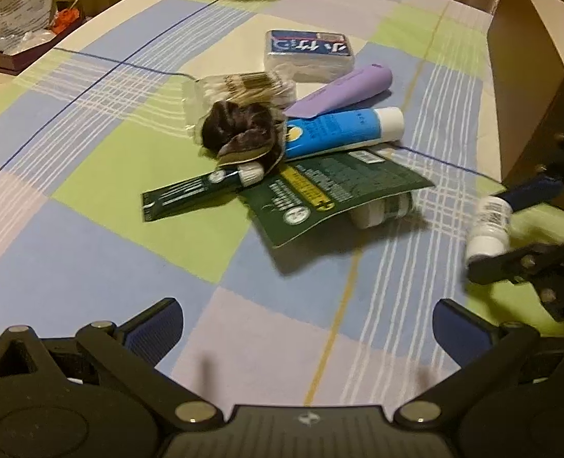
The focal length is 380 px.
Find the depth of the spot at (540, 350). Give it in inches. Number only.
3.0
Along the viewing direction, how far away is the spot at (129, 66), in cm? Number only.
34.8
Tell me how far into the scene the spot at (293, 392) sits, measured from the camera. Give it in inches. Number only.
7.2
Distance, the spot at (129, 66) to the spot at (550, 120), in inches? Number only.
15.1
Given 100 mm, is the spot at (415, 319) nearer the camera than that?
no
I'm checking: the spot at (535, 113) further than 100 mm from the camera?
yes
